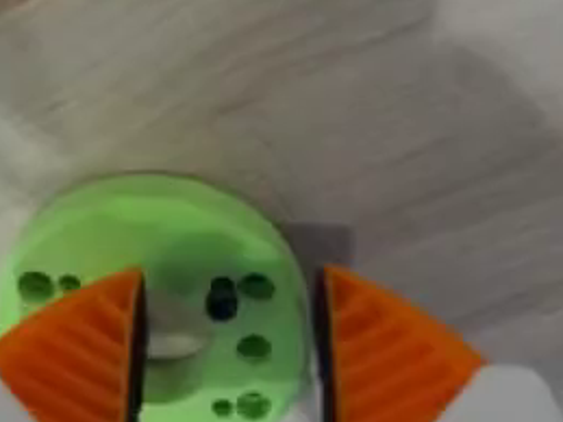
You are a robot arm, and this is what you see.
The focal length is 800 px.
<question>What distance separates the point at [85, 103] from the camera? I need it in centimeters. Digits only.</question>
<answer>20.3</answer>
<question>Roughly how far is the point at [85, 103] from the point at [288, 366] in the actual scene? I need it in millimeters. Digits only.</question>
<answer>89</answer>
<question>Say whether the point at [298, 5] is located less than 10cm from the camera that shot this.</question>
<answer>nope</answer>
